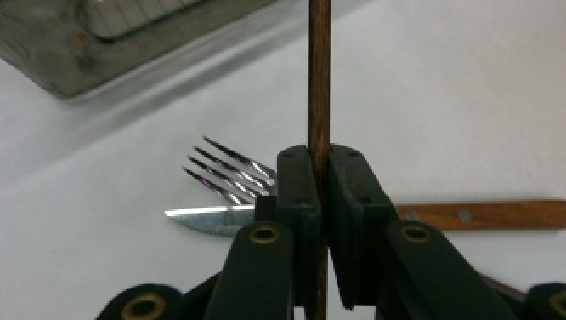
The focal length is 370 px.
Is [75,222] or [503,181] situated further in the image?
[503,181]

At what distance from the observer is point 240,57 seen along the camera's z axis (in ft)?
0.657

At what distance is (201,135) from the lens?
0.190m

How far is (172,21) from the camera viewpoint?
0.559 feet

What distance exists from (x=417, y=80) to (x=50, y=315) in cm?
21.8

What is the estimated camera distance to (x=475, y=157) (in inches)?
7.96

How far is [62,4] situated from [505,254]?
0.230m

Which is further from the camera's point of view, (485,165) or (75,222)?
(485,165)

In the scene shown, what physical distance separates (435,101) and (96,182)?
0.185 m

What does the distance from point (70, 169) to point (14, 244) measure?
41 mm

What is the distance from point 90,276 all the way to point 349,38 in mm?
180

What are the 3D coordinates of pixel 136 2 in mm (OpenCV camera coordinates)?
(-59, -63, 146)

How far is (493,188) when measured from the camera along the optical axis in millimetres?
200

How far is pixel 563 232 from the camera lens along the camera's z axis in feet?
0.651

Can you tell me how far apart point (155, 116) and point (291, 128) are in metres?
0.070

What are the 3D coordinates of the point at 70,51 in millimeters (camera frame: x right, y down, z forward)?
(-88, -45, 151)

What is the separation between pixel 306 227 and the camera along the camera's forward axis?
73mm

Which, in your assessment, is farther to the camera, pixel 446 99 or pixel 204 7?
pixel 446 99

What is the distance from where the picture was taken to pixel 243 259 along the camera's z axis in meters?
0.063

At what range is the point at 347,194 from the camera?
79 millimetres

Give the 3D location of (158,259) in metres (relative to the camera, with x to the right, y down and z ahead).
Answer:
(-0.058, 0.047, 0.176)
